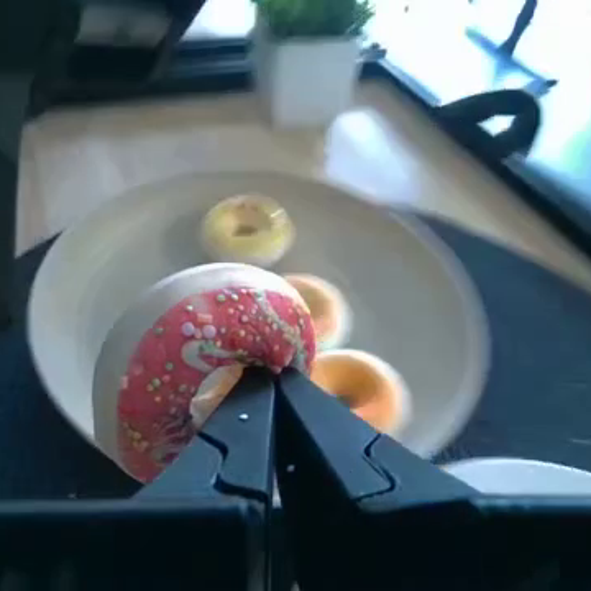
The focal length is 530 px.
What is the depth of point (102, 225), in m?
0.276
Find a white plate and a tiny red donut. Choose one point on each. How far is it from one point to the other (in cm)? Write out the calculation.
White plate: at (361, 247), depth ≈ 28.5 cm
Tiny red donut: at (238, 325), depth ≈ 10.3 cm
Gap across the image ≈ 7.6 cm
Depth gap = 28.5 - 10.3 = 18.2 cm
Distance = √(gap across the image² + depth gap²) = √(7.6² + 18.2²) = 19.7 cm
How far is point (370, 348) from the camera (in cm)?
25.1
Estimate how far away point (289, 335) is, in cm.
10.6
